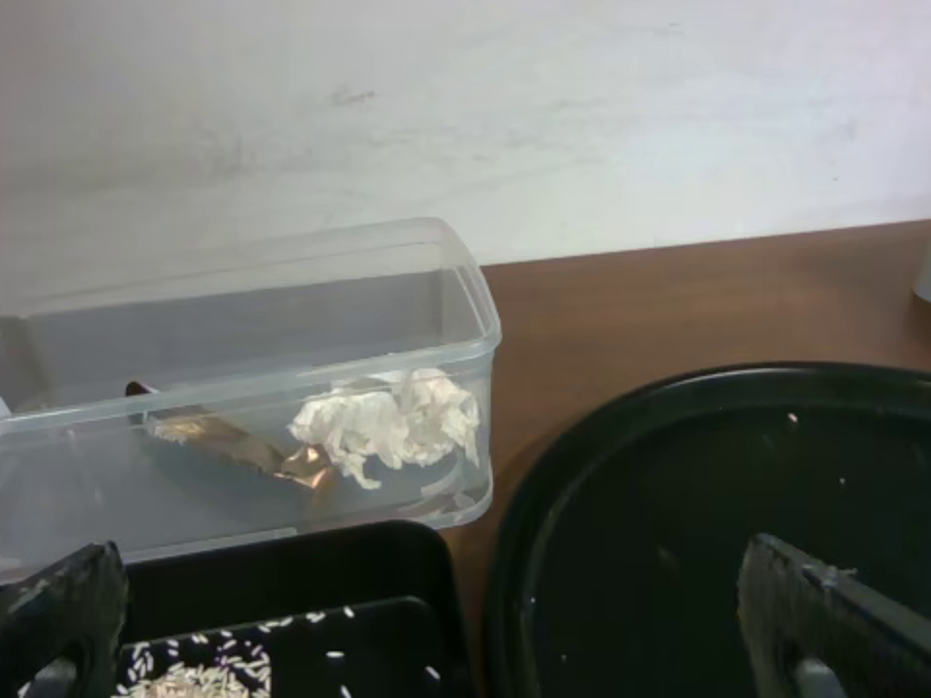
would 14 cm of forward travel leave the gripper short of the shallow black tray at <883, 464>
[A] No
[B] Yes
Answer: B
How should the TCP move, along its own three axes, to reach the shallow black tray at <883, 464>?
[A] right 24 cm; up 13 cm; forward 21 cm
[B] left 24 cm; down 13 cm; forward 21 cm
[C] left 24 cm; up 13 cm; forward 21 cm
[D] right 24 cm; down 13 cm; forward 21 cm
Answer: D
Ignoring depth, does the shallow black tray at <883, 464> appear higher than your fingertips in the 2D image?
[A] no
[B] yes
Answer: B
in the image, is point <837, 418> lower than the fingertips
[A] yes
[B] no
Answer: B
